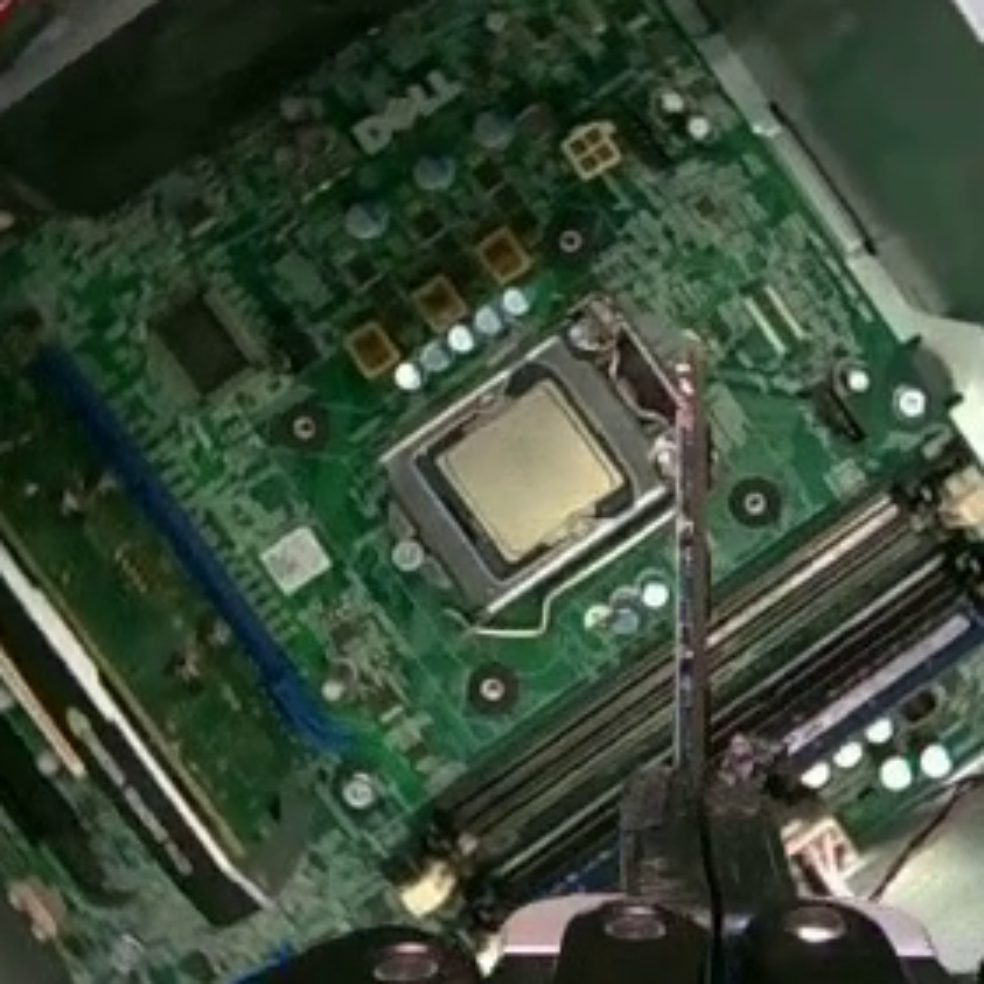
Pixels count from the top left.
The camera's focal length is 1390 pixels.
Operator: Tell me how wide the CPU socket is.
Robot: Somewhere near 0.058 metres.
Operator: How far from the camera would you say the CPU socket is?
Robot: Looks like 0.319 metres.
